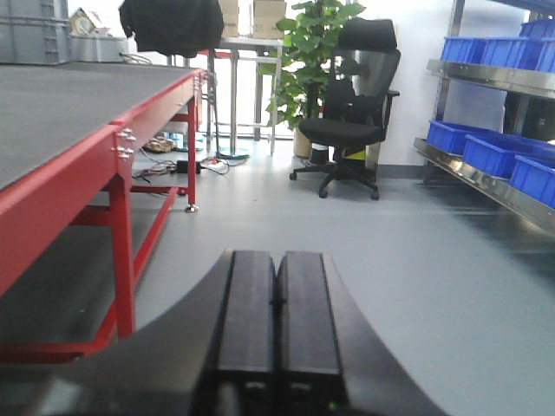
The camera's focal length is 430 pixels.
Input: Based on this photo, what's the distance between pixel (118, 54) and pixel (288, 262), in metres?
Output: About 2.79m apart.
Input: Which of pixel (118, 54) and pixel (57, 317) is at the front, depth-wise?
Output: Pixel (57, 317), I think.
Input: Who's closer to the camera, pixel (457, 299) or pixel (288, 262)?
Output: It looks like pixel (288, 262) is nearer.
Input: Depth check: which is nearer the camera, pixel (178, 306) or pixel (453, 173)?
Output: Closer: pixel (178, 306)
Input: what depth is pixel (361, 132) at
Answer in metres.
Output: It's roughly 2.73m from the lens.
